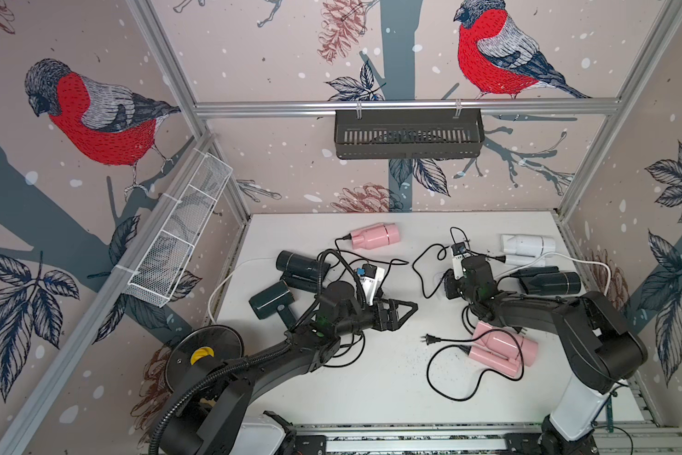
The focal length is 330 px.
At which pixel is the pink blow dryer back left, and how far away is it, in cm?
(372, 237), 108.8 cm
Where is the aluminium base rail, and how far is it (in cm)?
(395, 449), 76.2 cm
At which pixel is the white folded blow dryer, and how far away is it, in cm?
(520, 249), 106.4 cm
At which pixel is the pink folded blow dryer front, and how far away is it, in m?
(503, 352), 0.862 m
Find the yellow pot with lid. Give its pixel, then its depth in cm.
(198, 352), 75.5 cm
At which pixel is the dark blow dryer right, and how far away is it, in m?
(554, 282), 0.968 m
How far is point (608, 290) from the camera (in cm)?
100.1
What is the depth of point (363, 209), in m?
1.269
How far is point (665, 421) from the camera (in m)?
0.825
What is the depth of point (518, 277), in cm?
103.0
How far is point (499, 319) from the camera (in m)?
0.702
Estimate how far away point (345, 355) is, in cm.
89.6
